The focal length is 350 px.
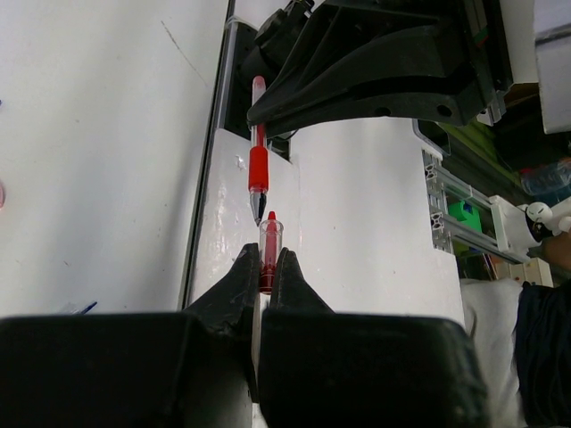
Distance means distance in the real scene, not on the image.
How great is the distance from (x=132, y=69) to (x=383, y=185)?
18.30 inches

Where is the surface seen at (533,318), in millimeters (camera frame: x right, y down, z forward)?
(657, 269, 916)

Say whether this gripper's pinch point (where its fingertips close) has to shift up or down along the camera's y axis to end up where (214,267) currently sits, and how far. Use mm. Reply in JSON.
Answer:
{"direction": "down", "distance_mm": 41}

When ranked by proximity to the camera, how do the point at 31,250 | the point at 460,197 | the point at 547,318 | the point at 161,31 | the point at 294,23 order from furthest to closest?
the point at 547,318 → the point at 460,197 → the point at 161,31 → the point at 294,23 → the point at 31,250

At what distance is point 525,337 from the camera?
35.43 inches

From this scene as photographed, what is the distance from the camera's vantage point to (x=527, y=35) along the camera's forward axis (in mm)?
129

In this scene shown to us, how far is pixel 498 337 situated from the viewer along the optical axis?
879 millimetres

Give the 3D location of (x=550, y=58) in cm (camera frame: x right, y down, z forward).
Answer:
(6.8, -4.1, 8.9)

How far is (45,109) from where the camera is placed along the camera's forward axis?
1.111 feet

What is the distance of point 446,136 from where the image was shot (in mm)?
880

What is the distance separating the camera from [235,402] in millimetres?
69

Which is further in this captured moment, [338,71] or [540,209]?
[540,209]

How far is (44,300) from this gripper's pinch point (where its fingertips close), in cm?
25.3

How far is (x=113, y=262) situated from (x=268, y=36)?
1.004ft

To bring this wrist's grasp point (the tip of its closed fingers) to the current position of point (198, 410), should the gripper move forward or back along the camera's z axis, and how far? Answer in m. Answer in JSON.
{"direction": "back", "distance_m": 0.100}

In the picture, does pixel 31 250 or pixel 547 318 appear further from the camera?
pixel 547 318

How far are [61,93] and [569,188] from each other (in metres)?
4.419

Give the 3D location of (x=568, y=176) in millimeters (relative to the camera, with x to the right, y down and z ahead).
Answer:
(2868, -406, 3508)

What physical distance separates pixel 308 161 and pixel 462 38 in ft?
1.412

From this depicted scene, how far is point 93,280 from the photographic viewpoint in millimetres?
323

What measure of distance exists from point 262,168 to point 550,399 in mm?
1025

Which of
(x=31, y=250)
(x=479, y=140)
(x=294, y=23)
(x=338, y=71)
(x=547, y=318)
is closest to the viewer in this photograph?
(x=338, y=71)

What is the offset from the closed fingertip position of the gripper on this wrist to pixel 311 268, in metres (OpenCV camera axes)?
(0.044, 0.057, 0.351)

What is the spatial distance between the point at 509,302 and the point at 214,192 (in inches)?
34.96

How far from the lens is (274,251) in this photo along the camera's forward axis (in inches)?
5.80

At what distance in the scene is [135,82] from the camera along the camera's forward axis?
40.6 centimetres
